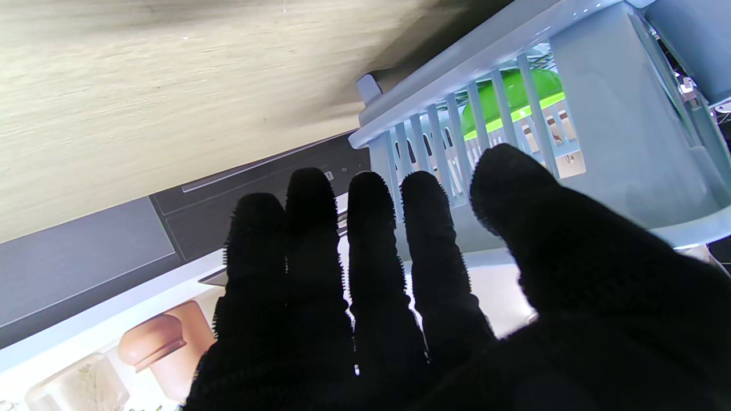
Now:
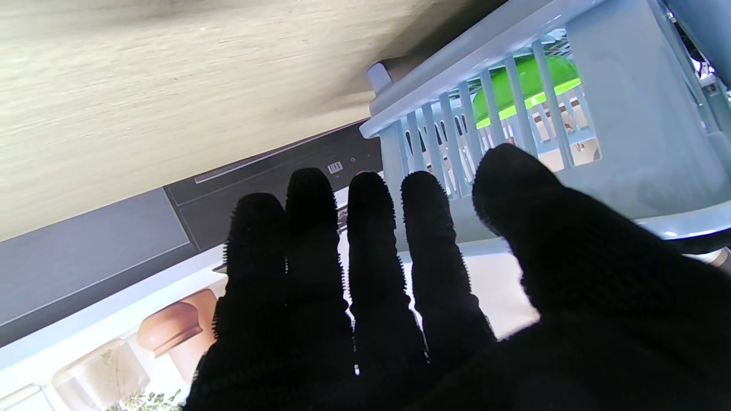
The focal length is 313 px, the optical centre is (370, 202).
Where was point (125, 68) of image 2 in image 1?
[106, 76]
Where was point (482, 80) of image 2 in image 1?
[469, 92]
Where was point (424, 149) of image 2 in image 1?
[413, 160]
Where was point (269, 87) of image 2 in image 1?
[257, 96]
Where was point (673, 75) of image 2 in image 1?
[654, 90]
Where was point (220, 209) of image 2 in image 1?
[207, 219]
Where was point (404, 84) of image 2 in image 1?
[393, 94]
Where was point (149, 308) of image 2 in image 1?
[131, 321]
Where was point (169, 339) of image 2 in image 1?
[151, 353]
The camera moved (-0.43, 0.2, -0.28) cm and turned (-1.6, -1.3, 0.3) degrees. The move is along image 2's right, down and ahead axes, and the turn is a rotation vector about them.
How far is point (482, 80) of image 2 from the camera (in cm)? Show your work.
Match in image 1: (469, 92)
Lens distortion: small
With the camera's turn undone = (469, 92) rotated by (1.6, 1.3, -0.3) degrees = (477, 81)
Parallax in x = 477 − 482 = -5 px, too small to triangulate
Depth ≈ 23.2 cm
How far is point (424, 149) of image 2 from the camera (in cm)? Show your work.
Match in image 1: (413, 160)
Lens distortion: small
With the camera's turn undone = (413, 160) rotated by (1.6, 1.3, -0.3) degrees = (420, 151)
Parallax in x = 420 − 424 = -4 px, too small to triangulate
Depth ≈ 28.2 cm
